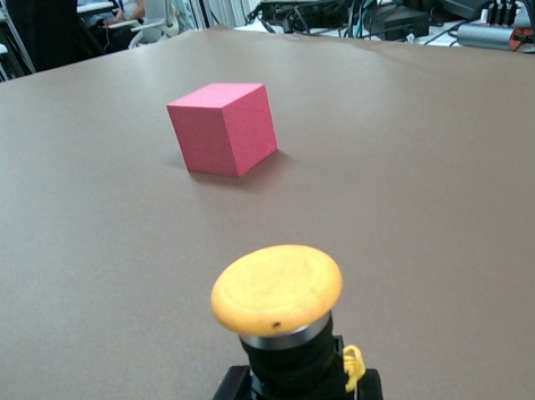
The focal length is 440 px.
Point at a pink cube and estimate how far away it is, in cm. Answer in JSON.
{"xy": [222, 123], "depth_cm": 33.6}
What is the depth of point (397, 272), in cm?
23.8
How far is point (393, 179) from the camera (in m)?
0.33
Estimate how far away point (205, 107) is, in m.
0.34
